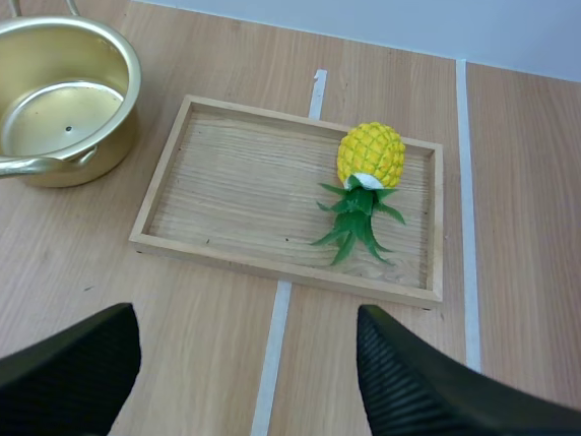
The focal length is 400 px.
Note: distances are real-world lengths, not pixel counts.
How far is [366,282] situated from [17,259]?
11.57 inches

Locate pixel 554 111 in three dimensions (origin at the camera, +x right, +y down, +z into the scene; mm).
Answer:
(304, -123, 446)

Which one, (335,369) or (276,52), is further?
(276,52)

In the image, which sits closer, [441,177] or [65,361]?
[65,361]

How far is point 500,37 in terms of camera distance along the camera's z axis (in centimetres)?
43.5

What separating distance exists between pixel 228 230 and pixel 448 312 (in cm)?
20.5

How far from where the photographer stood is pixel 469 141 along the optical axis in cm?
42.0

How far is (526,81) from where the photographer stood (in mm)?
463

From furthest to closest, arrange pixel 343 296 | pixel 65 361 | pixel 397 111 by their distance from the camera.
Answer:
pixel 397 111 > pixel 343 296 > pixel 65 361

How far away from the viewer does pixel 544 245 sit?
0.37 meters

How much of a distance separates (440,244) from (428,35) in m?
0.26

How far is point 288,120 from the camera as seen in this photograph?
0.39 m

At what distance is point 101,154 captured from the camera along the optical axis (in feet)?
1.10

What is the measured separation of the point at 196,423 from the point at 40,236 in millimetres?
208

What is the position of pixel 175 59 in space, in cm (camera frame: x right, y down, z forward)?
(-12.9, -17.8, 43.9)

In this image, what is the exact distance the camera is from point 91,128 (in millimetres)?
378

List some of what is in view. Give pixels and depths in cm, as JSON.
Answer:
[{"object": "pineapple", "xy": [371, 154], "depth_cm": 32.5}, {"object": "wooden tray", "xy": [219, 192], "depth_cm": 36.3}, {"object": "tabletop", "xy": [87, 262], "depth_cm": 33.6}]

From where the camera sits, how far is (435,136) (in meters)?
0.42
